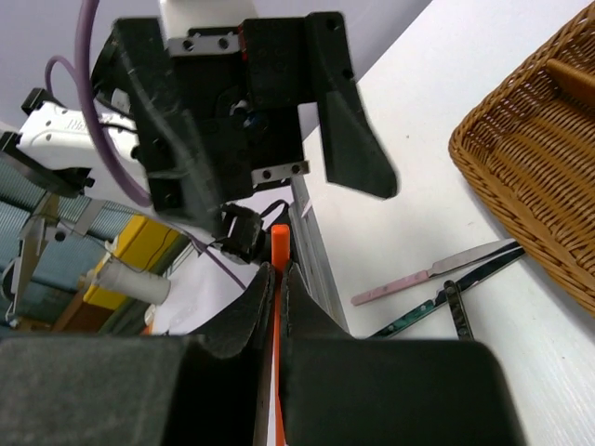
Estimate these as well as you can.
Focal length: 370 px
nearer item, point (97, 314) vs point (174, 108): Point (174, 108)
measured distance point (174, 108) to point (388, 298): 364 millimetres
depth to point (342, 56): 208 millimetres
point (534, 20) or point (193, 98) farther away: Point (534, 20)
depth to point (388, 298): 456 millimetres
point (542, 316) z-depth: 321 millimetres
